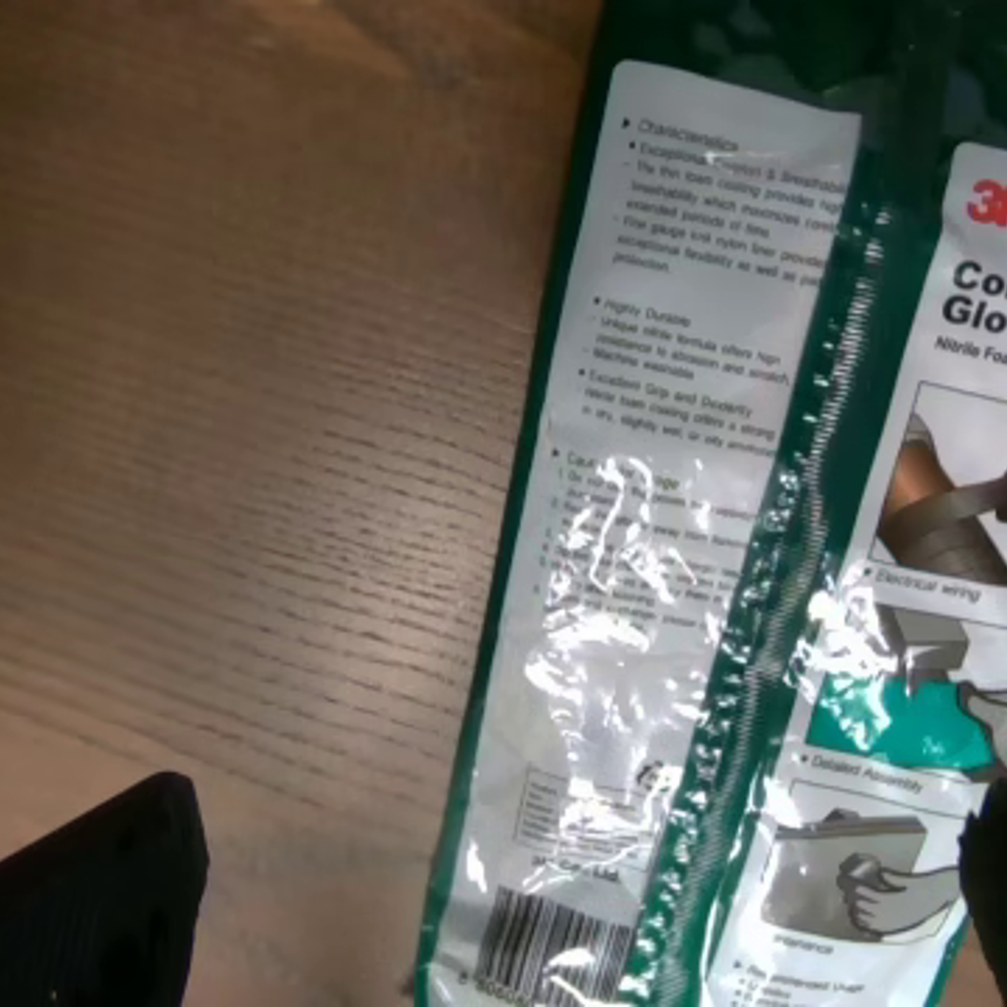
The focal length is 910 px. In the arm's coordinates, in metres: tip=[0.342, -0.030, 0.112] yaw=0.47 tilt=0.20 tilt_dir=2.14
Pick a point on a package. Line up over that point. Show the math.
Package: pixel (916, 197)
Spot straight below the gripper: (583, 534)
Gap right in the picture ≈ 0.064 m
Gap up in the picture ≈ 0.071 m
Picture right, in the arm's axes = (cos(yaw), sin(yaw)) = (cos(0.47), sin(0.47)) = (0.892, 0.453)
Picture up, in the arm's axes = (-sin(yaw), cos(yaw)) = (-0.453, 0.892)
Move = gap right × picture right + gap up × picture up = 0.064 × (0.892, 0.453) + 0.071 × (-0.453, 0.892) = (0.025, 0.092) m
New position = tip + move = (0.342, -0.030) + (0.025, 0.092) = (0.367, 0.062) m
Length of the move = √(0.025² + 0.092²) = 0.095 m
Lined up already (within 0.02 m)? 0.095 ≥ 0.02, so no
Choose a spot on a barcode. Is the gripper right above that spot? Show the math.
Barcode: pixel (549, 952)
Spot straight below the gripper: (583, 534)
Gap right in the picture ≈ -0.007 m
Gap up in the picture ≈ -0.111 m
Picture right, in the arm's axes = (cos(yaw), sin(yaw)) = (cos(0.47), sin(0.47)) = (0.892, 0.453)
Picture up, in the arm's axes = (-sin(yaw), cos(yaw)) = (-0.453, 0.892)
Move = gap right × picture right + gap up × picture up = -0.007 × (0.892, 0.453) + (-0.111) × (-0.453, 0.892) = (0.044, -0.102) m
New position = tip + move = (0.342, -0.030) + (0.044, -0.102) = (0.386, -0.132) m
Length of the move = √(0.044² + (-0.102)²) = 0.111 m
Lined up (within 0.02 m)? 0.111 ≥ 0.02, so no
